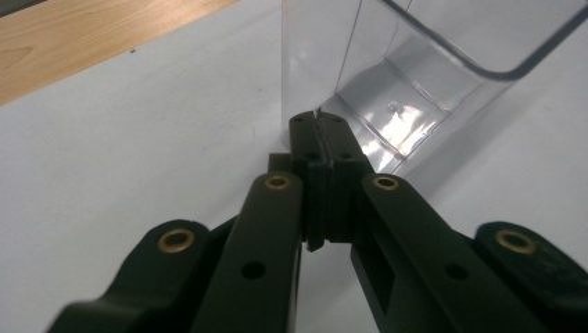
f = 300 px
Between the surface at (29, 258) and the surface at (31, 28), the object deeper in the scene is the surface at (31, 28).
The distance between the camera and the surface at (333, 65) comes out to 18.1 cm.
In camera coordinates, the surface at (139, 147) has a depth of 15.1 cm.
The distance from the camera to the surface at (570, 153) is 16.0 cm.
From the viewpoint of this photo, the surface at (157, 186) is 14.3 cm away.
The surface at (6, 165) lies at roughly 14.4 cm from the camera.
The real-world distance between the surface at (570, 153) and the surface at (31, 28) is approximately 34.6 cm.
